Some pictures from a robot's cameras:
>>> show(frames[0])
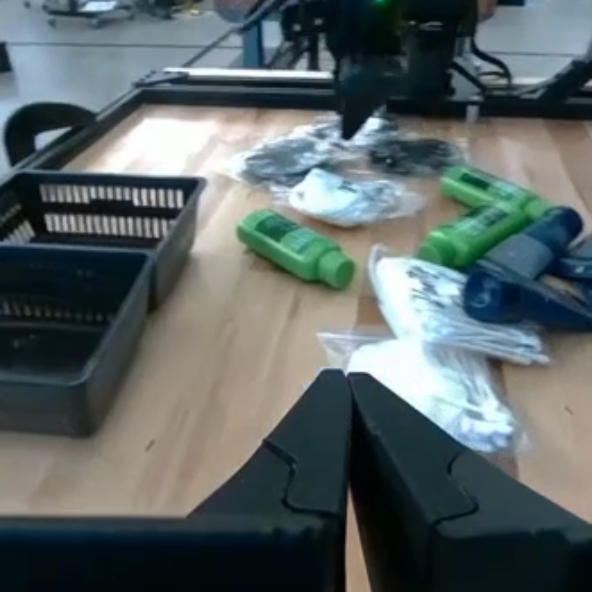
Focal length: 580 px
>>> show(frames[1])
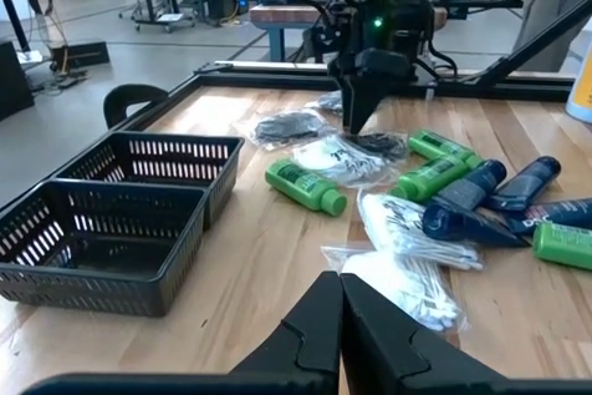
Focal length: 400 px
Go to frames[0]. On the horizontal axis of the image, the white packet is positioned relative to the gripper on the right.
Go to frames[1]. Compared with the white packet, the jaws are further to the left in the image.
